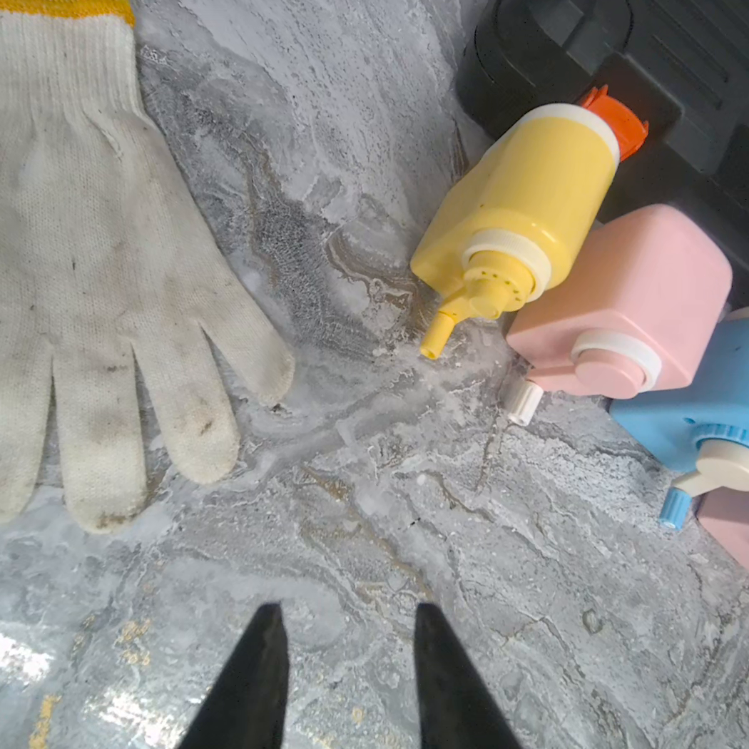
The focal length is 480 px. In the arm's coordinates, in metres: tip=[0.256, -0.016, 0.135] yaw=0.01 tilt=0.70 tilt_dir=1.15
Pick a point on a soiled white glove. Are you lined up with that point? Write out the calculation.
Soiled white glove: at (49, 184)
Going straight down, the gripper lands at: (258, 530)
Gap right in the image ≈ -0.089 m
Gap up in the image ≈ 0.134 m
Image right, in the arm's axes = (cos(yaw), sin(yaw)) = (cos(0.01), sin(0.01)) = (1.000, 0.010)
Image up, in the arm's axes = (-sin(yaw), cos(yaw)) = (-0.010, 1.000)
Move = gap right × image right + gap up × image up = -0.089 × (1.000, 0.010) + 0.134 × (-0.010, 1.000) = (-0.090, 0.133) m
Goal = tip + move = (0.256, -0.016) + (-0.090, 0.133) = (0.166, 0.117) m
Distance to move = √((-0.090)² + 0.133²) = 0.161 m
Lined up (within 0.02 m)? 0.161 ≥ 0.02, so no
